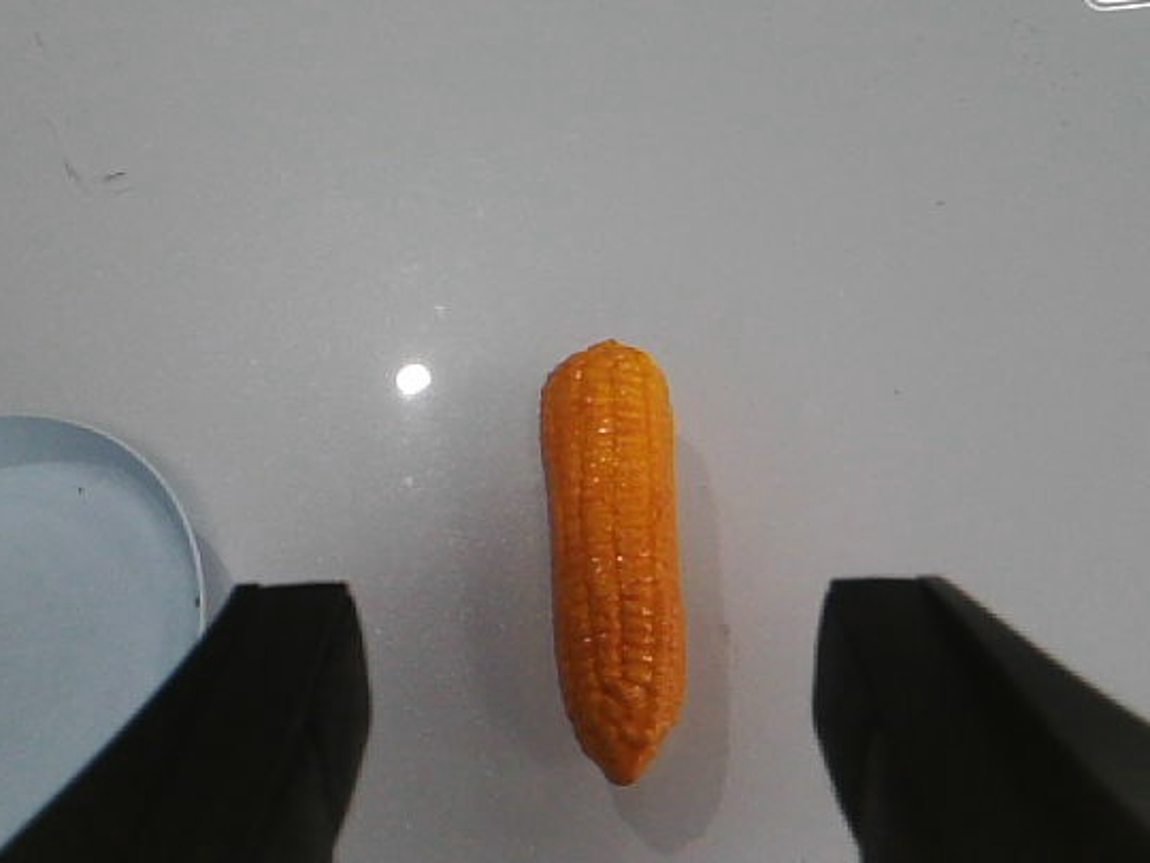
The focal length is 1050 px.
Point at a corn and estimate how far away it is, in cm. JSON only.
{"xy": [605, 401], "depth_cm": 33.4}
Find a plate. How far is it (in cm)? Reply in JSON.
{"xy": [43, 550], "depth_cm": 38.1}
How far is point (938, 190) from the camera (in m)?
0.409
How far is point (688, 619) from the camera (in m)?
0.342
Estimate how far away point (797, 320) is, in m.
0.389
